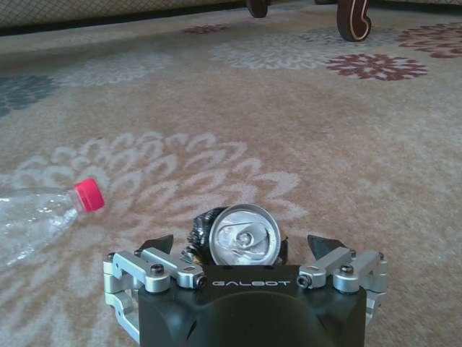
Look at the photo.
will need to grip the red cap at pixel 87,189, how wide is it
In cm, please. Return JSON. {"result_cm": 2.0}
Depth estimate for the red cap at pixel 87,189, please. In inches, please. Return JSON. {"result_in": 10.4}
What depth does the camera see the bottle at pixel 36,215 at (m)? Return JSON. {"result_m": 0.253}
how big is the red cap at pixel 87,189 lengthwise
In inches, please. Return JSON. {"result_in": 1.2}
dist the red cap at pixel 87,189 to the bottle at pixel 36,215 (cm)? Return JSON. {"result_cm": 4.9}
